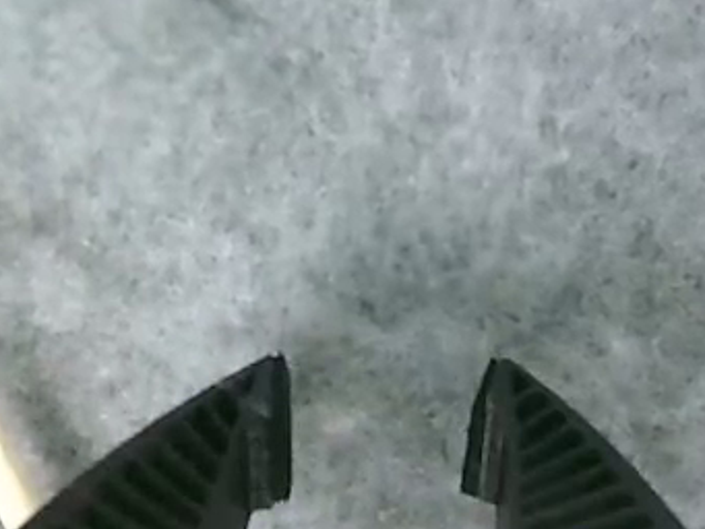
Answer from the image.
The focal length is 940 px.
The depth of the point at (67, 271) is 4.9 in.
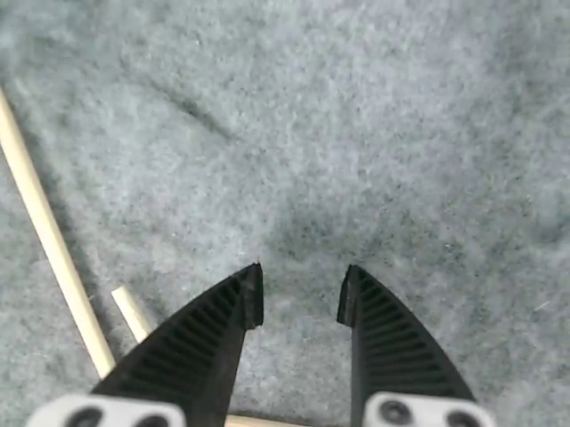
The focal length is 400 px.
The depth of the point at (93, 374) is 5.5 in.
